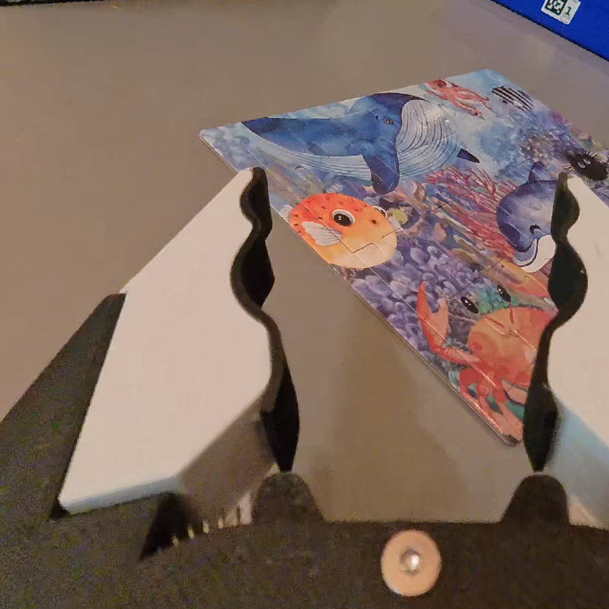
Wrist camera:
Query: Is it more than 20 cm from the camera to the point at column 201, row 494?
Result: no
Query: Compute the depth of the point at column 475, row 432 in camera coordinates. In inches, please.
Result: ~7.6 in
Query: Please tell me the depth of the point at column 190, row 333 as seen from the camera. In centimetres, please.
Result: ~9.1 cm
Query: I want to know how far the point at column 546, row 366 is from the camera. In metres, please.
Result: ~0.074 m
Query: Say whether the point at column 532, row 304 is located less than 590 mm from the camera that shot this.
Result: yes
